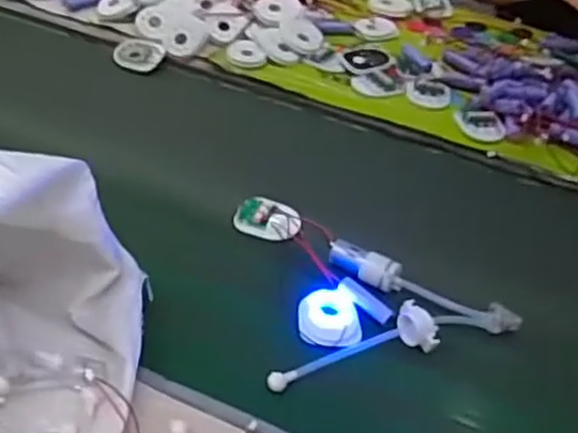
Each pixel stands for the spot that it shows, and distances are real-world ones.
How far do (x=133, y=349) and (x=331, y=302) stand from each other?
17.7 cm

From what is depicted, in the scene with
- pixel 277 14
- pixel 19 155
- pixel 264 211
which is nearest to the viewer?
pixel 19 155

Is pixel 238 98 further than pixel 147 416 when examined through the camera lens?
Yes

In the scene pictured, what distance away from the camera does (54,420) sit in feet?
1.540

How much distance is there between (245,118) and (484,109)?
26.9cm

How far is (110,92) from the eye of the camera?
896 mm

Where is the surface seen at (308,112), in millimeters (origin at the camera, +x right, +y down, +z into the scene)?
(21, -118, 849)

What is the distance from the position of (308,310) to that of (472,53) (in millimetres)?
493

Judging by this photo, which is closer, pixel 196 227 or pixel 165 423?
pixel 165 423

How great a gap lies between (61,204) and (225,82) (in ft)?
1.309

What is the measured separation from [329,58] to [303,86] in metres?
0.084

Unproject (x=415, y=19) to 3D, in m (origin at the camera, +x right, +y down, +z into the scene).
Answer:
(0.173, -0.270, 1.043)

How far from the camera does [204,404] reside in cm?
50.4

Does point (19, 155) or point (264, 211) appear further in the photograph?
point (264, 211)

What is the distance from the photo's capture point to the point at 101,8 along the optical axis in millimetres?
941

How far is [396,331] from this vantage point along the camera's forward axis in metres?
0.585

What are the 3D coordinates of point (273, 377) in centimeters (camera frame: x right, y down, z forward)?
(-1.2, 11.9, 52.7)

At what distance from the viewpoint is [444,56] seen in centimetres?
92.8

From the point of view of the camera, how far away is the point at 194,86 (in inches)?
33.78

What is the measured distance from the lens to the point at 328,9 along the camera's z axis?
101.8cm

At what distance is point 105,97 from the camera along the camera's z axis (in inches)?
35.54

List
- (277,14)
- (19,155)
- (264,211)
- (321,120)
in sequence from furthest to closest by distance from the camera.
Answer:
(277,14) → (321,120) → (264,211) → (19,155)

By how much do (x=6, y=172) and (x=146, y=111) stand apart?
0.453m
